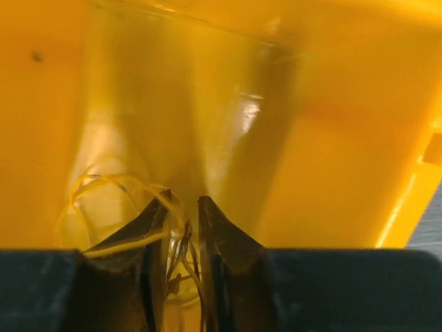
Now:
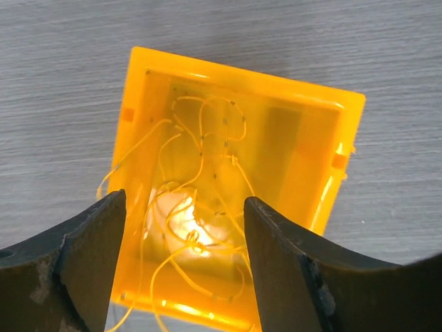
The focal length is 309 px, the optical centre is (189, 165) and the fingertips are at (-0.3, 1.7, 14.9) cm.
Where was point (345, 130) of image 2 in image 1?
out of view
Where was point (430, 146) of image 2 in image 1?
out of view
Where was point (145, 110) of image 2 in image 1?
out of view
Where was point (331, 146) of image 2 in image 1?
[427, 119]
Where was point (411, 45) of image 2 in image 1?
out of view
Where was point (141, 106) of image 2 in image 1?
out of view
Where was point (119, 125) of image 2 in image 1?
out of view
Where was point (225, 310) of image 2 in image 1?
out of view
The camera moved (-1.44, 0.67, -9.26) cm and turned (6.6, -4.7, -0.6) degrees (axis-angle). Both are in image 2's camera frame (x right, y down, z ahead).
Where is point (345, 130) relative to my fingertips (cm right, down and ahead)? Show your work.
Same point in image 1: out of view, so can't triangulate
Estimated depth ≈ 15.4 cm
Right of the camera = (x − centre x) × depth / focal length = (345 − 189) × 15.4 / 309 = 7.8 cm
Down from the camera = (y − centre y) × depth / focal length = (130 − 165) × 15.4 / 309 = -1.7 cm
From the fingertips = (right, down, depth) − fingertips = (7.8, -1.7, 15.4) − (-0.3, 1.7, 14.9) = (8.1, -3.4, 0.5) cm
Would the fingertips close on that exact spot? no
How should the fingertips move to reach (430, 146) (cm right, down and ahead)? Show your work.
Same point in image 1: out of view, so can't triangulate
Estimated depth ≈ 22.5 cm
Right of the camera ≈ 17.8 cm
Down from the camera ≈ -1.4 cm
From the fingertips = (right, down, depth) − fingertips = (17.8, -1.4, 22.5) − (-0.3, 1.7, 14.9) = (18.1, -3.1, 7.6) cm
Would the fingertips close on that exact spot? no
